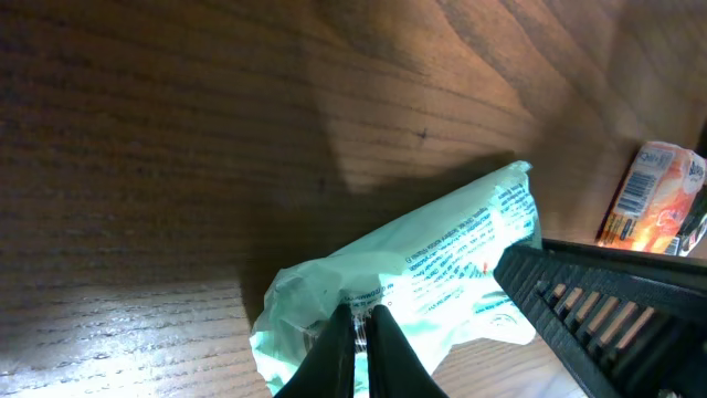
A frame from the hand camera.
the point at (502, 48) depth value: 4.9 in.
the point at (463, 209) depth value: 4.6 in.
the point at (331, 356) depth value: 2.7 in.
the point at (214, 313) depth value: 3.8 in.
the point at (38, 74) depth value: 2.3 in.
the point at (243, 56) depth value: 3.0 in.
